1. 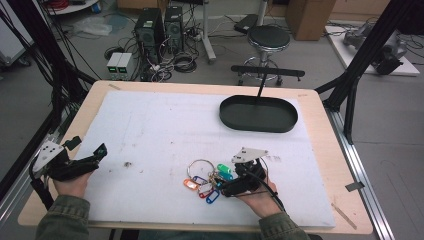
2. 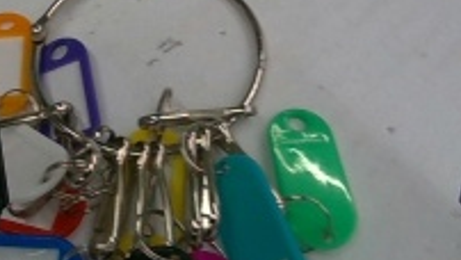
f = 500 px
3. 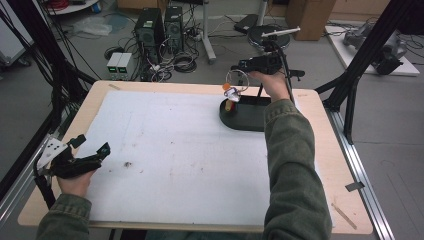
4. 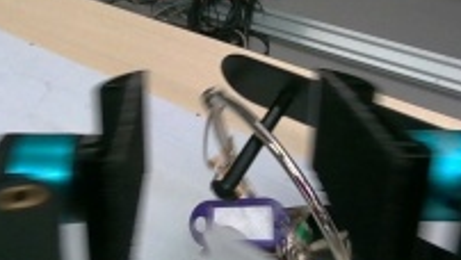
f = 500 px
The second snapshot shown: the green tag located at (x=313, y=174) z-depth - 15.9 centimetres
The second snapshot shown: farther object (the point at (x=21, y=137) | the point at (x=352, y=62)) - The point at (x=352, y=62)
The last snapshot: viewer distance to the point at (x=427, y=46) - 120.3 centimetres
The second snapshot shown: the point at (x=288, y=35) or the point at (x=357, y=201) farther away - The point at (x=288, y=35)
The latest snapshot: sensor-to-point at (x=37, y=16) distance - 51.6 centimetres
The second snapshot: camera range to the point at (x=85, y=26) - 18.7 centimetres
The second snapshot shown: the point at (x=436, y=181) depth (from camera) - 16.6 centimetres
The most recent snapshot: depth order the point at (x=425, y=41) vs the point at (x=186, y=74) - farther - The point at (x=425, y=41)
